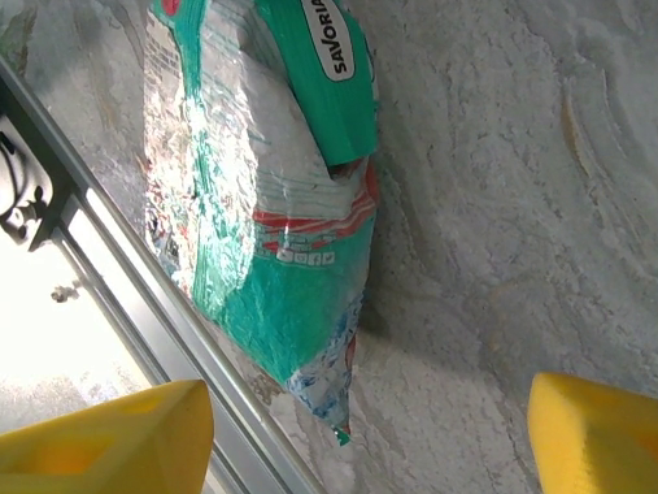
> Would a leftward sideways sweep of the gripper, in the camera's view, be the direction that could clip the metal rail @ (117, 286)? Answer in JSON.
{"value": "yes"}
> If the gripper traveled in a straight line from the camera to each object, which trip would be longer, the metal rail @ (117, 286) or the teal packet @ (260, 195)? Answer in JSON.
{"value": "the metal rail"}
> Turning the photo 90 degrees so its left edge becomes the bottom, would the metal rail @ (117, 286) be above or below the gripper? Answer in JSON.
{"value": "below"}
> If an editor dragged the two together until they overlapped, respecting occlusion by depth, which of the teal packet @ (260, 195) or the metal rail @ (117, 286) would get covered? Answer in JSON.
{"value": "the metal rail"}
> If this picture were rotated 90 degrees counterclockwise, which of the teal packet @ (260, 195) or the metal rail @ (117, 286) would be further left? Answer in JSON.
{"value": "the teal packet"}
